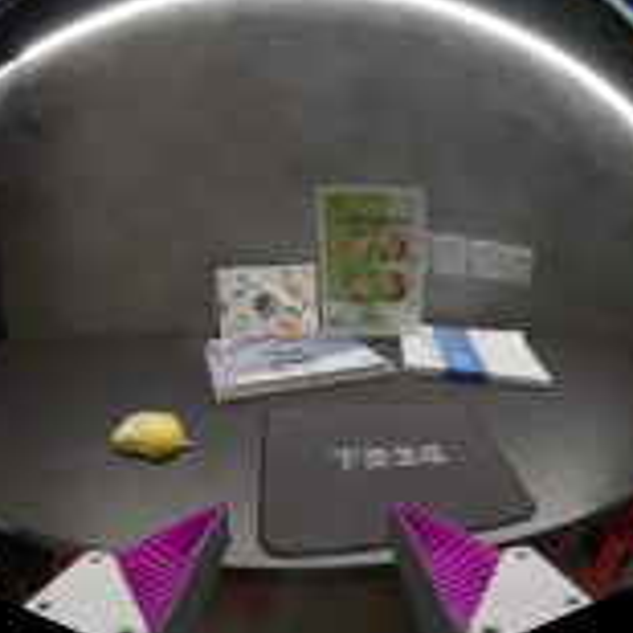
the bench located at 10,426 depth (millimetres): 381
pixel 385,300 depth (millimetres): 751
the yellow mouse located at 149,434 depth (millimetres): 365
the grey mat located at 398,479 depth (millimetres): 352
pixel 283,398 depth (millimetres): 524
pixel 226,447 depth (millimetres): 404
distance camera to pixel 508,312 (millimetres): 861
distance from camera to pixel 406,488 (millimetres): 338
